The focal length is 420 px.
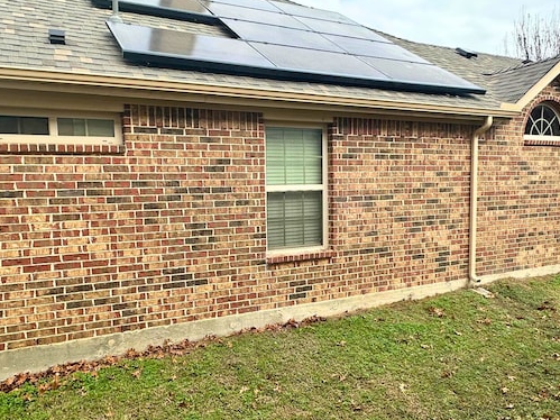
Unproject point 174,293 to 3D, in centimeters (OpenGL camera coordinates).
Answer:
(-122, -97, -479)

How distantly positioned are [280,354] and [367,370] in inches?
37.8

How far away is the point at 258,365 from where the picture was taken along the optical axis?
4454 mm

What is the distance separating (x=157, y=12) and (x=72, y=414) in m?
5.71

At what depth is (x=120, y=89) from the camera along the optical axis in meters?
4.24

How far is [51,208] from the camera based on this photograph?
164 inches

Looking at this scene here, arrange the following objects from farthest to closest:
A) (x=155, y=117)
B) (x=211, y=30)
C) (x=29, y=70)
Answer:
(x=211, y=30) → (x=155, y=117) → (x=29, y=70)

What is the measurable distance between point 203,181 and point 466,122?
14.4ft

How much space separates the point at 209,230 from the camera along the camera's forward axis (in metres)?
4.99

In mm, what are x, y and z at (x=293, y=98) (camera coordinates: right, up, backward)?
(154, 1329, -5148)

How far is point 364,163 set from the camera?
601 cm

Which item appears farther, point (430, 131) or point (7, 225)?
point (430, 131)

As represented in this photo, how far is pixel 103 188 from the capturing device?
4.38 m

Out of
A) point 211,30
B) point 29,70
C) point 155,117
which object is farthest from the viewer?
point 211,30

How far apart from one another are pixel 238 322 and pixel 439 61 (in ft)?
24.2

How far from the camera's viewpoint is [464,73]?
29.3ft

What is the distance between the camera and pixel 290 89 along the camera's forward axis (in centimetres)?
526

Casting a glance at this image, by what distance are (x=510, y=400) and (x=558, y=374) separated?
0.97 meters

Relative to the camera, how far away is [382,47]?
7990mm

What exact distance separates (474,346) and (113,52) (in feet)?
18.1

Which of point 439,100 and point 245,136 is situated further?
point 439,100

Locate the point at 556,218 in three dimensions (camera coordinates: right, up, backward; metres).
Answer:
(5.13, -0.17, -8.18)

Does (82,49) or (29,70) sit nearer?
(29,70)
